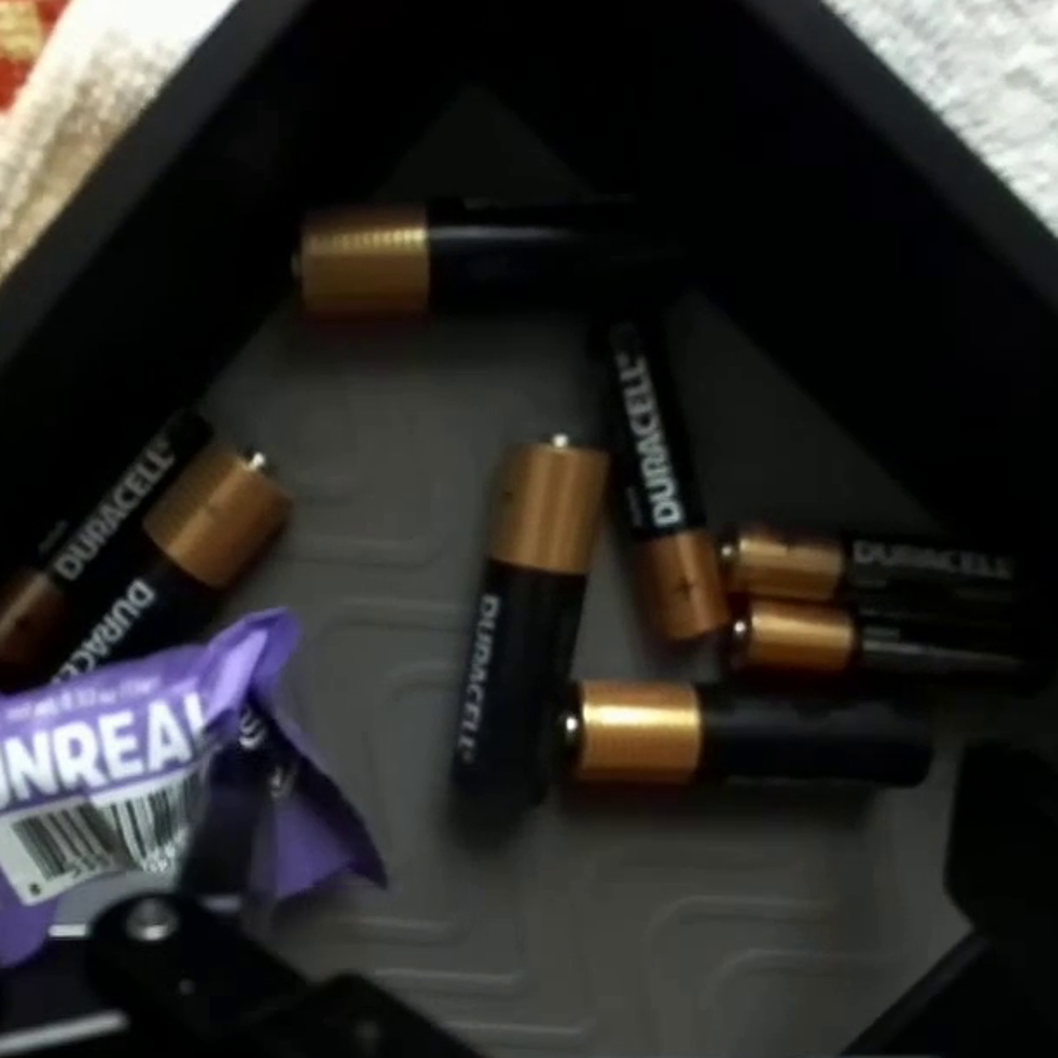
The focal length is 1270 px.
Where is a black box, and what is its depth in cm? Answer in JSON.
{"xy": [716, 106], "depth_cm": 13.4}
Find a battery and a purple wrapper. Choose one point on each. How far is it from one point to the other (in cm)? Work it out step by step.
Battery: at (647, 732), depth ≈ 16.7 cm
Purple wrapper: at (40, 789), depth ≈ 14.8 cm
Offset across the image ≈ 7.5 cm
Depth offset = 16.7 − 14.8 = 1.9 cm
Straight-line distance = √(offset across the image² + depth offset²) = √(7.5² + 1.9²) = 7.7 cm
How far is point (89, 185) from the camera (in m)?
0.122
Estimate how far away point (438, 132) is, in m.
0.163
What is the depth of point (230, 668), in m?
0.150
